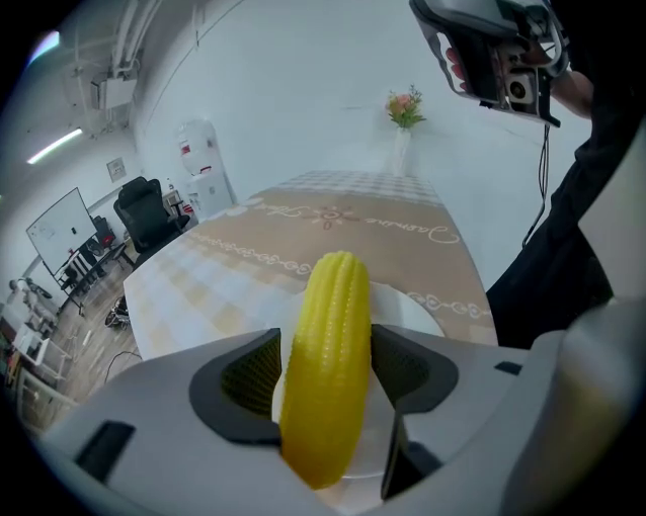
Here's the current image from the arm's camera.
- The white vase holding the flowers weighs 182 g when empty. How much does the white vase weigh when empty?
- The white vase weighs 182 g when empty.
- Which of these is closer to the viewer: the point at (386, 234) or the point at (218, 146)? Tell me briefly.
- The point at (386, 234), I think.
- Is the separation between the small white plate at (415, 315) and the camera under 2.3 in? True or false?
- False
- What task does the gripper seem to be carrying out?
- Picking up or placing corn
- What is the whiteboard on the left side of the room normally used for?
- Writing and drawing
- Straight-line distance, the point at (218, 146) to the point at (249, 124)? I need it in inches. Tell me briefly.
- Around 17.5 in.
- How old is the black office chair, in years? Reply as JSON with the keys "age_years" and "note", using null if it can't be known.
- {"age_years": null, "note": "The chair's age can't be told from the photo."}
